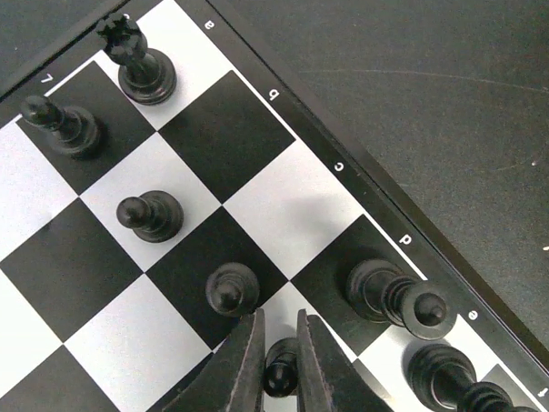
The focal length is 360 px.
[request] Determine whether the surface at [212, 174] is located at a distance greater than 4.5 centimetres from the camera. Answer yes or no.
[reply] Yes
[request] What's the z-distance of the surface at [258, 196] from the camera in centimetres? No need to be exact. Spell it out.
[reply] Eleven centimetres
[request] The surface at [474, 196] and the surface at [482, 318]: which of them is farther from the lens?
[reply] The surface at [474, 196]
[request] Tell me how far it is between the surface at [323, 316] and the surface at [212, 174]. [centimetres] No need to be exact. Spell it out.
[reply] Six centimetres
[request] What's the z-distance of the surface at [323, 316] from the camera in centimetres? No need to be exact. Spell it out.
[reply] Eleven centimetres
